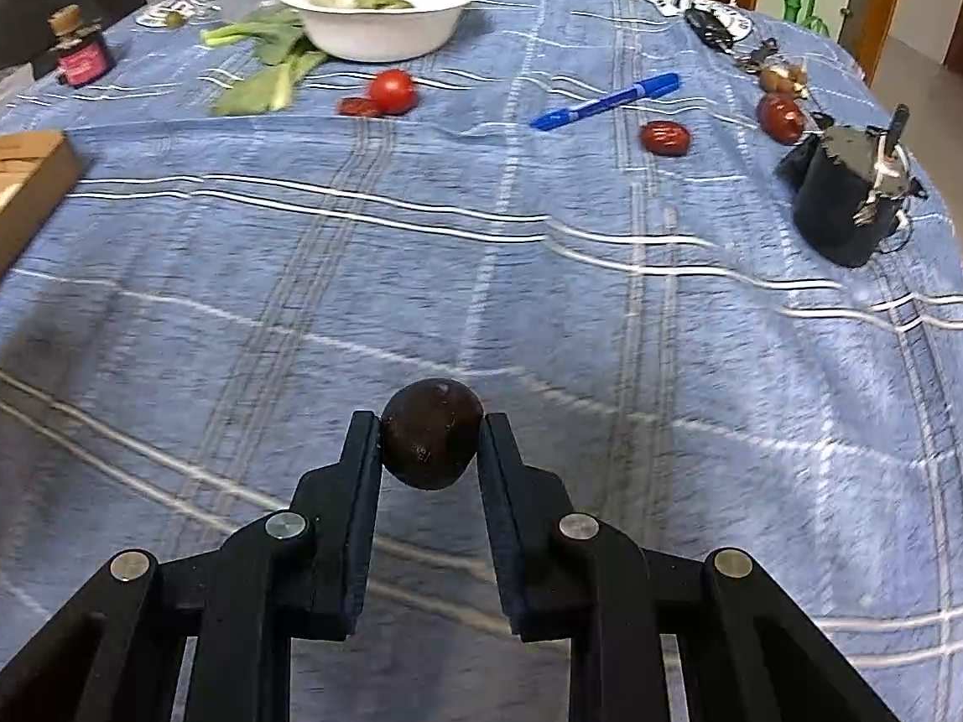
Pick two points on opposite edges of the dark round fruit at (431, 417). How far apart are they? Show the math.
Real size ≈ 2.9 cm
Edges: (417, 489), (440, 378)
Size in pixels = √((440 − 417)² + (489 − 378)²) = 113 px
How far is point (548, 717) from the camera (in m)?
0.112
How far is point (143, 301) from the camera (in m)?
0.230
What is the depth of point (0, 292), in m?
0.248
